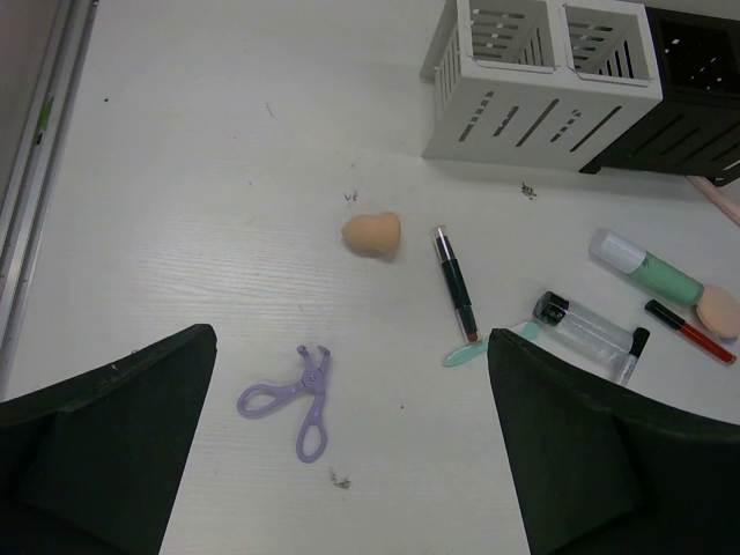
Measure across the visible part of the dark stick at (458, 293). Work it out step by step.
Real size ≈ 12.0 cm
Endpoints: (437, 227), (474, 341)
Size in the image = √((474 - 437)² + (341 - 227)²) = 120 px
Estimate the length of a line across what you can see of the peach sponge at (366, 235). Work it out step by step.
Real size ≈ 5.6 cm
Endpoints: (342, 235), (400, 235)
Size in the image = 400 - 342 = 58 px
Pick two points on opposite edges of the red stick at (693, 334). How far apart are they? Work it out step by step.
Real size ≈ 10.6 cm
Endpoints: (647, 303), (733, 362)
Size in the image = √((733 - 647)² + (362 - 303)²) = 104 px
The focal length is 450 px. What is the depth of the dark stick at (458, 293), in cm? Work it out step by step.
Distance from the camera = focal length · real size / size in the image = 450 · 12.0 / 120 = 45.0 cm
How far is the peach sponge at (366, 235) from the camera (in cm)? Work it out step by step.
Distance from the camera = focal length · real size / size in the image = 450 · 5.6 / 58 = 43.4 cm
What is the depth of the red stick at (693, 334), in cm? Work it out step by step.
Distance from the camera = focal length · real size / size in the image = 450 · 10.6 / 104 = 45.9 cm
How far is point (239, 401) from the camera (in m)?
0.390
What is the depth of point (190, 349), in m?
0.130
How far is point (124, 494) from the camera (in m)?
0.096
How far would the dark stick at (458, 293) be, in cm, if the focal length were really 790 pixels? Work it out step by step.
Distance from the camera = focal length · real size / size in the image = 790 · 12.0 / 120 = 79.0 cm
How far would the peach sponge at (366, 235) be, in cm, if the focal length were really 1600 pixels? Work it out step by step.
Distance from the camera = focal length · real size / size in the image = 1600 · 5.6 / 58 = 154.5 cm
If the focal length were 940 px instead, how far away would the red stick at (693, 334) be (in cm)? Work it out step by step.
Distance from the camera = focal length · real size / size in the image = 940 · 10.6 / 104 = 95.8 cm
